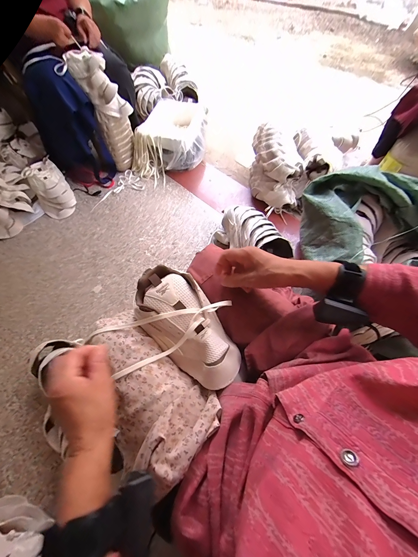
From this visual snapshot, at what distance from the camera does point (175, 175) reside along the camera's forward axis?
1.263 meters

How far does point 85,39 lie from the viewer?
3.134 feet

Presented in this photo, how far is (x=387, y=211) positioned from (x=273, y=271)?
519 mm

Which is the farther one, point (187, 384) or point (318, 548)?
point (187, 384)

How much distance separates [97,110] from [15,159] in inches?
20.32

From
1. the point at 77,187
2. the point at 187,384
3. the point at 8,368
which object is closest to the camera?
the point at 187,384

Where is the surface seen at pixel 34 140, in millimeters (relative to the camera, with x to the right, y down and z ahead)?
(-1045, -828, 1389)

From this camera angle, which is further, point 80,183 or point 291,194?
point 80,183

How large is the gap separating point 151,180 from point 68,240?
20.17 inches

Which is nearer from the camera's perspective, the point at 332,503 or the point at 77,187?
the point at 332,503

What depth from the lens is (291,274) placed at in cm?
34.4

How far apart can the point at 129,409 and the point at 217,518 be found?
17.0 centimetres

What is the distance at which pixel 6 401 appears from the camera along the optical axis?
0.740 m

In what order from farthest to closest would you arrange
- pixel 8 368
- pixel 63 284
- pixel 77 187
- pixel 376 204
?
pixel 77 187
pixel 63 284
pixel 8 368
pixel 376 204

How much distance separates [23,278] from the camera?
3.169 feet

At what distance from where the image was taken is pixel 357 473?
17.4 cm

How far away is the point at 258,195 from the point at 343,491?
1095 mm

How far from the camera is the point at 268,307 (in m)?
0.408

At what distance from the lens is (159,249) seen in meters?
1.010

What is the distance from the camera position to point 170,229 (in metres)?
1.060

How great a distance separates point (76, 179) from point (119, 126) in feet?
1.190

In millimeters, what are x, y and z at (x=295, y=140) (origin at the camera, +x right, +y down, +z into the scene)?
(392, -625, 1048)

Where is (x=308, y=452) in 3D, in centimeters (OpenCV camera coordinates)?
(8.5, 15.0, 20.0)
